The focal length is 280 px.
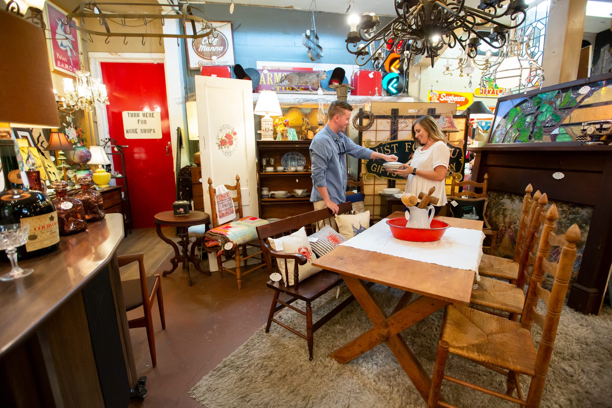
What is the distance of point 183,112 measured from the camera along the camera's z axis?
15.1ft

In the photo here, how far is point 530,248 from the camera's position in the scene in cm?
177

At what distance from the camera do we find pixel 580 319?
7.65 feet

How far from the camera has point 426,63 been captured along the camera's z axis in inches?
198

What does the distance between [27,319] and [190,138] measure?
418 cm

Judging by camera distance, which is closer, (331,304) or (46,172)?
(331,304)

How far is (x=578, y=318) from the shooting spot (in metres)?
2.34

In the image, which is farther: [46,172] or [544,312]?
[46,172]

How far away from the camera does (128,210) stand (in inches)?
191

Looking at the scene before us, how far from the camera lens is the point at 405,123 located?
163 inches

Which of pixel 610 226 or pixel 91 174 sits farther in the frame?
pixel 91 174

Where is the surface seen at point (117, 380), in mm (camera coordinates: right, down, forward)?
(-902, 841, 1352)

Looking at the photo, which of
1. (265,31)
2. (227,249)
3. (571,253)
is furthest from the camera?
(265,31)

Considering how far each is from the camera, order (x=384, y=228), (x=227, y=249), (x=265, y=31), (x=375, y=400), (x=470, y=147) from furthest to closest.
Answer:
(x=265, y=31)
(x=470, y=147)
(x=227, y=249)
(x=384, y=228)
(x=375, y=400)

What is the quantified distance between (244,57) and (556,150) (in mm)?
4356

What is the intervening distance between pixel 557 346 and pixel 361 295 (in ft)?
5.12

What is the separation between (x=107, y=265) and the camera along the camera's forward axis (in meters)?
1.36

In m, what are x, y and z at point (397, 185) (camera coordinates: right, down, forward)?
(1.41, -0.28, 4.35)

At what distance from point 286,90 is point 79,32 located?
3.25 m

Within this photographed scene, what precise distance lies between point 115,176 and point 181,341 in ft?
11.5

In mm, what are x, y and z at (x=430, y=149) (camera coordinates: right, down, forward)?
(1159, -506, 2633)

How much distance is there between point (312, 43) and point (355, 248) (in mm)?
3865

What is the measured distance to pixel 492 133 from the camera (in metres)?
3.61
